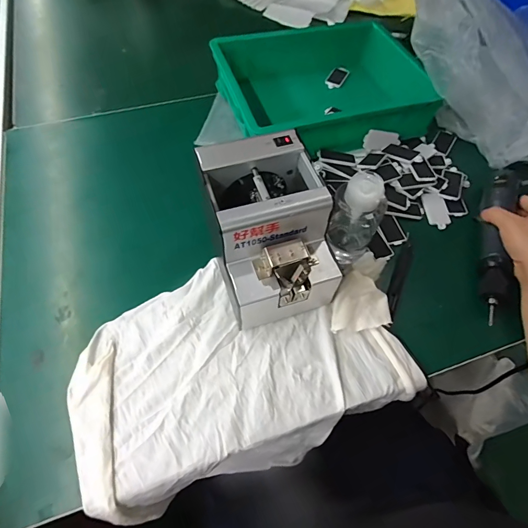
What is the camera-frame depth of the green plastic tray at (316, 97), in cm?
62.3
